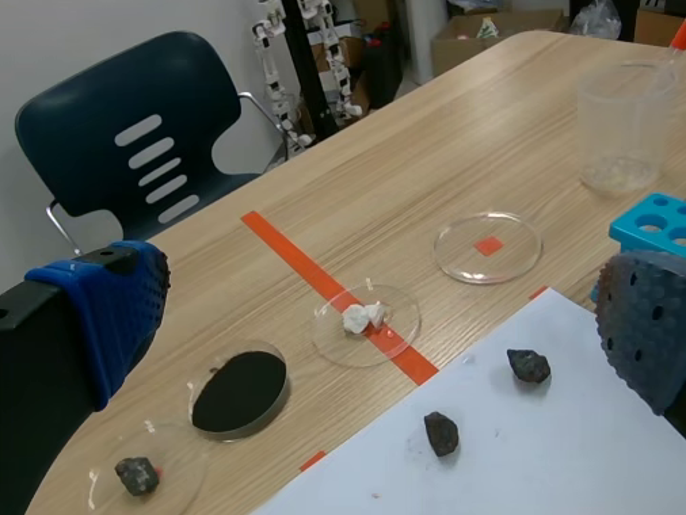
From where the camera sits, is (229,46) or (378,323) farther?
(229,46)

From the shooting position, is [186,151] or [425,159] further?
[186,151]

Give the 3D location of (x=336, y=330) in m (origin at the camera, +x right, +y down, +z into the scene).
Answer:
(-0.006, 0.062, 0.452)

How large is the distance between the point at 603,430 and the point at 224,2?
168.9 centimetres

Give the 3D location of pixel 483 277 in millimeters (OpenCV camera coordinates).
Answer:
(119, 17, 460)

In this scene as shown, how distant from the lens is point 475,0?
2.353m

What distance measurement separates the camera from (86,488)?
15.34 inches

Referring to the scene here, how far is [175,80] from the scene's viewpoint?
1123 millimetres

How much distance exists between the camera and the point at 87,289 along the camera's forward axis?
0.291ft

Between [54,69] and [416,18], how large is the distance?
64.38 inches

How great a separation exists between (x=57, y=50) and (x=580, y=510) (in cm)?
128.4

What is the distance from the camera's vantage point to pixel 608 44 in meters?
0.738

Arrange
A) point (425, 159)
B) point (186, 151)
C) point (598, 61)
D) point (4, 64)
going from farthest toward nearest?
point (186, 151) > point (4, 64) > point (598, 61) > point (425, 159)

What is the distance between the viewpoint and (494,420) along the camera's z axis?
355mm

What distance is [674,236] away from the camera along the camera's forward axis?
0.351 m

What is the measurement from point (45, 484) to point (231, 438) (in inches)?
6.09

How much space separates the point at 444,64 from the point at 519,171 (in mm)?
1864

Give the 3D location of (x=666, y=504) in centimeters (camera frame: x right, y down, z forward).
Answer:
(17.7, 13.6, 29.5)

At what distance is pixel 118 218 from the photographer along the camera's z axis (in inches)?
47.06

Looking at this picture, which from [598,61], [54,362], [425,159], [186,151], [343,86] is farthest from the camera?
[343,86]

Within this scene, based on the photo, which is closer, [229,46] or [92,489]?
[92,489]

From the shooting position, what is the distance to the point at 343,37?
2.331 m

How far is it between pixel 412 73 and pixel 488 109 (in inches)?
79.34
